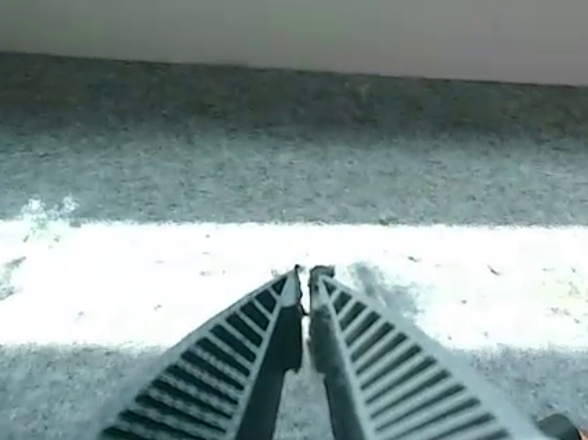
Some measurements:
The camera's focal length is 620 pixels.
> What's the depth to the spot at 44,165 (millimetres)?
Depth: 352 mm.
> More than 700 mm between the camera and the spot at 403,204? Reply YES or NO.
NO
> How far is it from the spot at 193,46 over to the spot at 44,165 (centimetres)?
It comes to 15.3 cm.
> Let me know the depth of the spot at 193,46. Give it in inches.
It's roughly 17.8 in from the lens.
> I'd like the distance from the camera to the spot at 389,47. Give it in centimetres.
46.7 cm, roughly.
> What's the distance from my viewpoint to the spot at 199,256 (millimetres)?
Its depth is about 309 mm.
